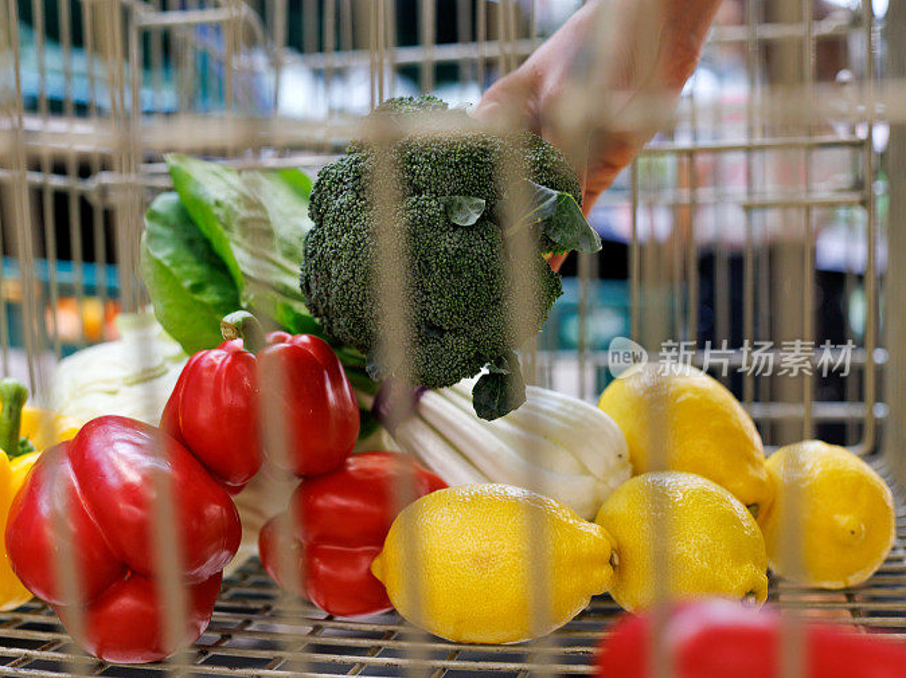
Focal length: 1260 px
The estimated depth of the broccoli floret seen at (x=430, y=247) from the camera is 0.512 meters.
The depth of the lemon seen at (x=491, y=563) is 0.500 meters.
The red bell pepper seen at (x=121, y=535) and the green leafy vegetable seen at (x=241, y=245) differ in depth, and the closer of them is the red bell pepper.
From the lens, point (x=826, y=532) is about 0.555 meters away.
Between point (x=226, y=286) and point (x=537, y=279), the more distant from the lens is point (x=226, y=286).
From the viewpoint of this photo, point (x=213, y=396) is 0.536 meters away.
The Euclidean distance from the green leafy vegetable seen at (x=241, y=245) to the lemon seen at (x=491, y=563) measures 0.219 meters.
